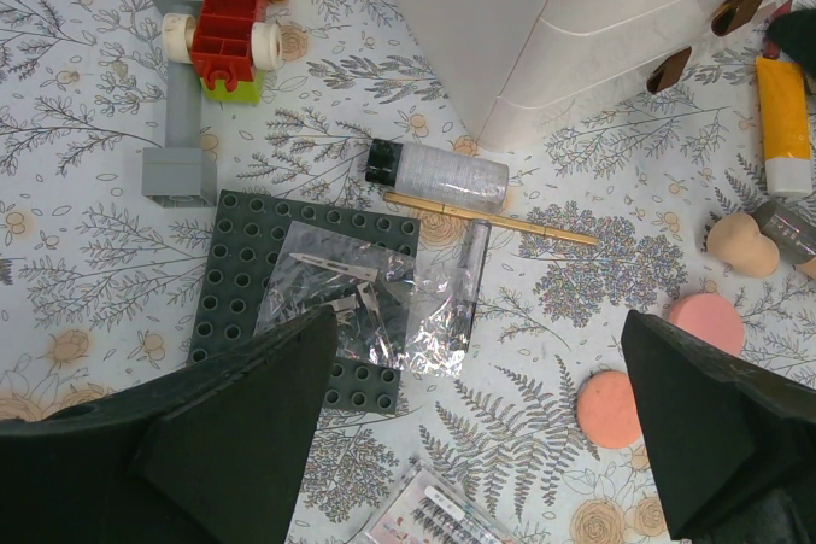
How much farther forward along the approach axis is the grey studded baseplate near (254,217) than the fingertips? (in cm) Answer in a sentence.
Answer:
To be level with the grey studded baseplate near (254,217), the gripper must still advance 14.6 centimetres.
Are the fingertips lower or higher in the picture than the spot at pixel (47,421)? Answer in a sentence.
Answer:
In the picture, the fingertips appear higher than the spot at pixel (47,421).
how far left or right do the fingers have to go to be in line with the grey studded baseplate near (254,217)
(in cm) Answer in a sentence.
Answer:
The left/right displacement of the grey studded baseplate near (254,217) relative to the tool tip is 14.2 centimetres left.
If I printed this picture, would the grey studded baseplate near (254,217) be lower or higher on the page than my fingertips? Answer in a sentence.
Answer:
The grey studded baseplate near (254,217) is higher in the picture.
